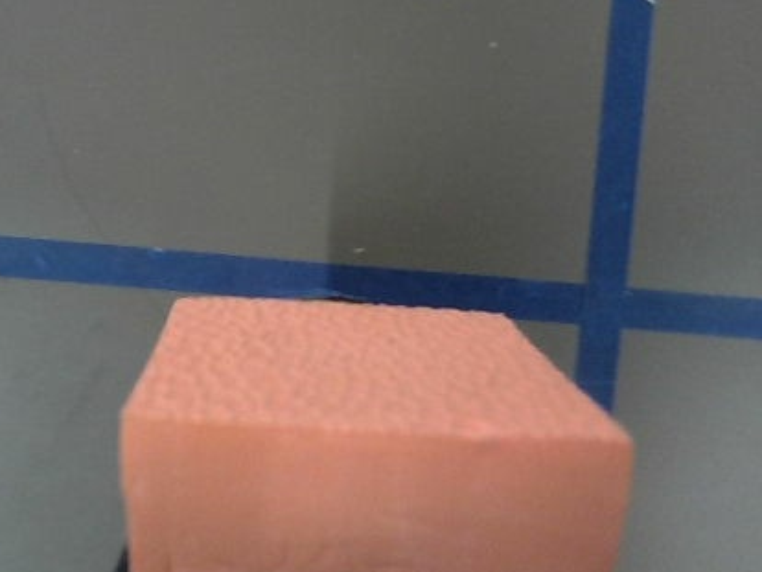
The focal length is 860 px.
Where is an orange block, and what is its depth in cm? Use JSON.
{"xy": [369, 488], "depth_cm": 9.8}
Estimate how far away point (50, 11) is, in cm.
19.6
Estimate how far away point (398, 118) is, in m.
0.197
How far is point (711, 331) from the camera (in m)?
0.202
